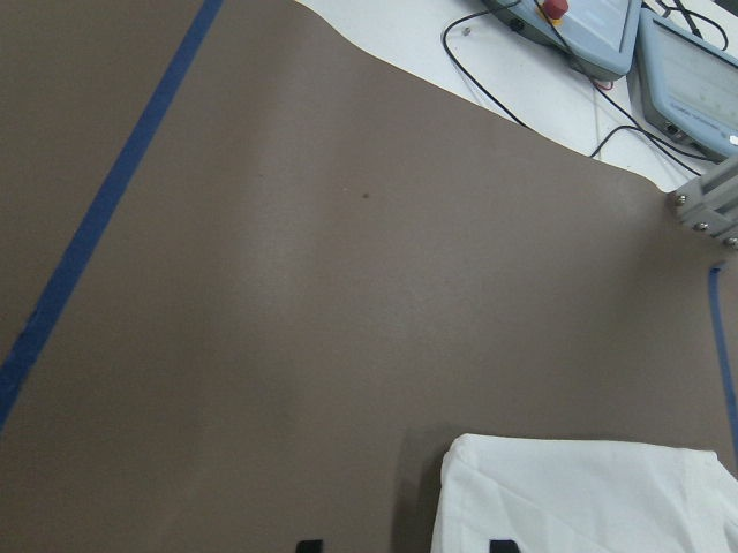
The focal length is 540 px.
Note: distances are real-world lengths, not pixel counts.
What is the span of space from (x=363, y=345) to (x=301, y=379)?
37 mm

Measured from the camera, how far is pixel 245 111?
0.986ft

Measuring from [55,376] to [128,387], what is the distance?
27mm

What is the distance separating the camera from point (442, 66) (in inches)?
22.27

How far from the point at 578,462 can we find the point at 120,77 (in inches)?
12.34

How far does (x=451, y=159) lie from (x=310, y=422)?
197 millimetres

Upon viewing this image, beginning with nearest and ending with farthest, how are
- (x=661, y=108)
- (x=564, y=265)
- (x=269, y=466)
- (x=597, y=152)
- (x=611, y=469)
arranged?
(x=269, y=466)
(x=611, y=469)
(x=564, y=265)
(x=597, y=152)
(x=661, y=108)

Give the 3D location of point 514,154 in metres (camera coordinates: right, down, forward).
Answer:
(0.102, -0.088, 0.378)

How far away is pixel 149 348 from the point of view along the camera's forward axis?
0.740ft

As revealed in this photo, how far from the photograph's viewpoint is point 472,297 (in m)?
0.307

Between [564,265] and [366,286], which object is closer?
[366,286]

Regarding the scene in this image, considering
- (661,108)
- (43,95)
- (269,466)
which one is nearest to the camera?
(269,466)

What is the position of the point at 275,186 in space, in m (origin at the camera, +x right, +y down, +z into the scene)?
(-0.050, -0.050, 0.286)

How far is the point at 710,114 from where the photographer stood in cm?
69.2

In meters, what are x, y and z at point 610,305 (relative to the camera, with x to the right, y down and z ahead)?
(0.157, 0.017, 0.349)

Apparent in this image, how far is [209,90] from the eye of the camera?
0.974ft

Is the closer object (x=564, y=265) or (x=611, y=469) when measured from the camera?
(x=611, y=469)

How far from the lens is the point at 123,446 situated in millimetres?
207

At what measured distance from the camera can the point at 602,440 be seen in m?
0.299

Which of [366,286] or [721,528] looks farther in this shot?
[721,528]

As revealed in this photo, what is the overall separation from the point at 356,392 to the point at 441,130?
19.3 centimetres

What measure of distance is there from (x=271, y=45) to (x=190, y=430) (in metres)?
0.235

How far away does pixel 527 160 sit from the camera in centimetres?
38.1
